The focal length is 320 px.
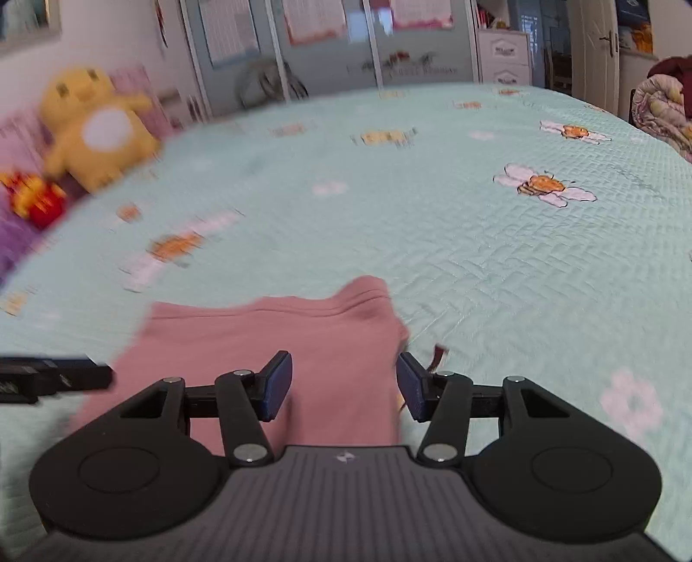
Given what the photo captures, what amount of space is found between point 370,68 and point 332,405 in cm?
230.6

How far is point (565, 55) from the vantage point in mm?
2989

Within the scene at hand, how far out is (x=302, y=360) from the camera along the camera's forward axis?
0.200 m

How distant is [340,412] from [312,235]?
0.243 m

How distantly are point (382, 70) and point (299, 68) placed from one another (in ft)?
1.931

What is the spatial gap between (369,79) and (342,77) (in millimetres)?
192

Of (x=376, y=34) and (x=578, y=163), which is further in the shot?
(x=376, y=34)

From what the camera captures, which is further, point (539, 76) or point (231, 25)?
point (539, 76)

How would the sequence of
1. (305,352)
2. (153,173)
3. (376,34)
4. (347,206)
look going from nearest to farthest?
(305,352) < (347,206) < (153,173) < (376,34)

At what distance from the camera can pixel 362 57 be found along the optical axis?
1.824 metres

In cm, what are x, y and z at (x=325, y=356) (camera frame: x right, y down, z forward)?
(-1.4, 4.6, 20.0)

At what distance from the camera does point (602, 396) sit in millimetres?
152

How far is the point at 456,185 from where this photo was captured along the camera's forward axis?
406mm

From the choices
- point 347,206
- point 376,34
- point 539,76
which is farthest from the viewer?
point 539,76

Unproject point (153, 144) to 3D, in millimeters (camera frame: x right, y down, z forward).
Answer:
(-833, -591, 1104)

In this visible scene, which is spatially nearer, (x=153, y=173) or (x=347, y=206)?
(x=347, y=206)

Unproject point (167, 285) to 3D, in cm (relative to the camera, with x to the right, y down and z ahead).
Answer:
(-21.5, 0.3, 34.2)

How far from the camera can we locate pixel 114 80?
42.79 inches

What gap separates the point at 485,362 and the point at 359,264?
153 millimetres

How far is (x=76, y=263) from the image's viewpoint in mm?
465

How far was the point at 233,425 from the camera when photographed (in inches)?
2.61

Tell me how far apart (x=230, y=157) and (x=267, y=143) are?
0.338 feet

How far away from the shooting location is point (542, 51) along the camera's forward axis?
9.412 feet
